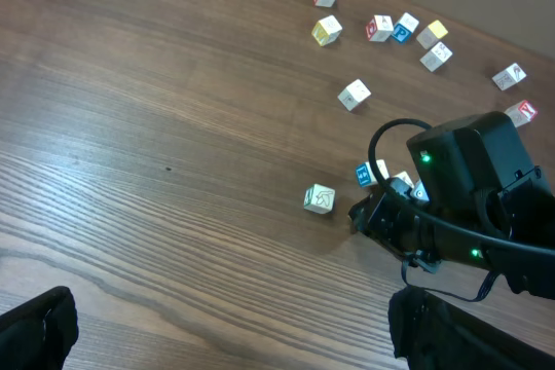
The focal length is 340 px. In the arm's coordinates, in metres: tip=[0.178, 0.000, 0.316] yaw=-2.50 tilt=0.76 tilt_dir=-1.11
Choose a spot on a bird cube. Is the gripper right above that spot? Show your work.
Bird cube: at (319, 195)
Going straight down, the gripper lands at: (190, 289)
Offset right in the picture ≈ 0.160 m
Offset up in the picture ≈ 0.120 m
Picture right, in the arm's axes = (cos(yaw), sin(yaw)) = (cos(-2.50), sin(-2.50)) = (-0.801, -0.598)
Picture up, in the arm's axes = (-sin(yaw), cos(yaw)) = (0.598, -0.801)
Move = offset right × picture right + offset up × picture up = 0.160 × (-0.801, -0.598) + 0.120 × (0.598, -0.801) = (-0.056, -0.192) m
New position = tip + move = (0.178, 0.000) + (-0.056, -0.192) = (0.122, -0.192) m
Distance to move = √((-0.056)² + (-0.192)²) = 0.200 m
Lined up (within 0.02 m)? 0.200 ≥ 0.02, so no
